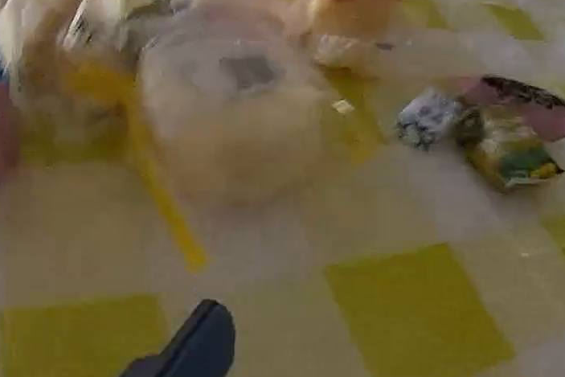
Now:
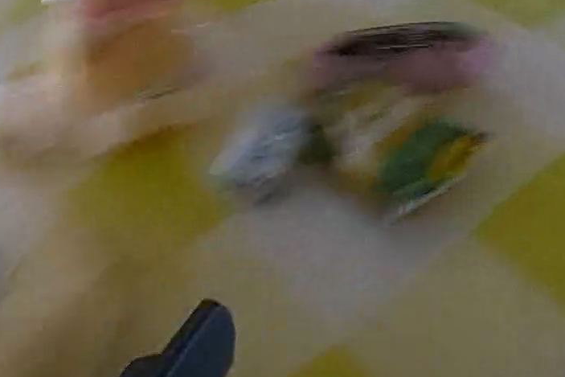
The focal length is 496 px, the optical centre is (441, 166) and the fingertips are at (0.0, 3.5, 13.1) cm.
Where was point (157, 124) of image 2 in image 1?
[354, 64]
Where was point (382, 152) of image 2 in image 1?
[507, 148]
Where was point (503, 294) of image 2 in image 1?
[550, 260]
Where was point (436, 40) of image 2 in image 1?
[555, 104]
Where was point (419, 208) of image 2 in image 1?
[521, 185]
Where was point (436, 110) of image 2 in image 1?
[541, 143]
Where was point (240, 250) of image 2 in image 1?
[399, 165]
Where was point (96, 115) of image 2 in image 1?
[329, 34]
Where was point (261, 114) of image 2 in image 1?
[430, 93]
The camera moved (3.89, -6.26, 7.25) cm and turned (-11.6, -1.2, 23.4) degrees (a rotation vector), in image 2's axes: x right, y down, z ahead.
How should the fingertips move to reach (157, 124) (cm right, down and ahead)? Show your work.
Same point in image 1: (354, 64)
Lens distortion: too large to triangulate
Depth by eye ≈ 15.8 cm
Right of the camera ≈ -10.3 cm
Down from the camera ≈ -1.5 cm
From the fingertips = (right, down, depth) - fingertips = (-10.3, -1.5, 15.8) - (0.0, 3.5, 13.1) = (-10.3, -5.0, 2.7) cm
Between the fingers? no
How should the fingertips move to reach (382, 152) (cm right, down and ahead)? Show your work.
Same point in image 1: (507, 148)
Lens distortion: small
With the camera's turn undone = (507, 148) rotated by (11.6, 1.2, -23.4) degrees = (486, 20)
Shift in y = 20 - 152 = -132 px
Pixels from centre = 20 - 166 = -146 px
Depth = (focal length · move down - pixels from centre · move ahead) / shift = (496 · (-6.26) - (-146) · 7.25) / (-132) = (-3104.96 - (-1058.5)) / (-132) = -2046.46 / (-132) = 15.5 cm
Right of the camera = (x - centre x) · depth / focal length = (382 - 441) · 15.5 / 496 = -1.8 cm
Down from the camera = (y - centre y) · depth / focal length = (152 - 166) · 15.5 / 496 = -0.4 cm
From the fingertips = (right, down, depth) - fingertips = (-1.8, -0.4, 15.5) - (0.0, 3.5, 13.1) = (-1.8, -3.9, 2.4) cm
Between the fingers? no
